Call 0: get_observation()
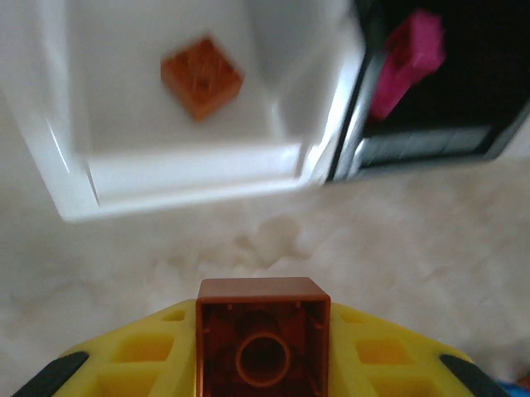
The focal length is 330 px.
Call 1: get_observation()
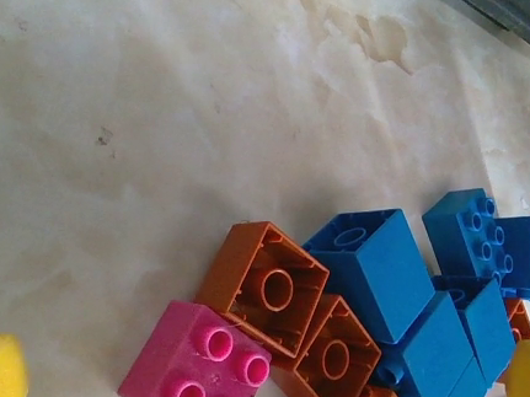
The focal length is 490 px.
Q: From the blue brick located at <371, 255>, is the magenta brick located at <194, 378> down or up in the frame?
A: down
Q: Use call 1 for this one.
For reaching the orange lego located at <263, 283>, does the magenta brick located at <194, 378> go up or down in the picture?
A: up
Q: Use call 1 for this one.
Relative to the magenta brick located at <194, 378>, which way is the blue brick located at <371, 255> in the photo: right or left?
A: right
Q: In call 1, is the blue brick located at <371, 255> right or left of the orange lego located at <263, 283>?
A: right
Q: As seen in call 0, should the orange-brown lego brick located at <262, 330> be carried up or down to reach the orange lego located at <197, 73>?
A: up
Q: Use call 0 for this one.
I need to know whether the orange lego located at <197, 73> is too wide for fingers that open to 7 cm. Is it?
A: no
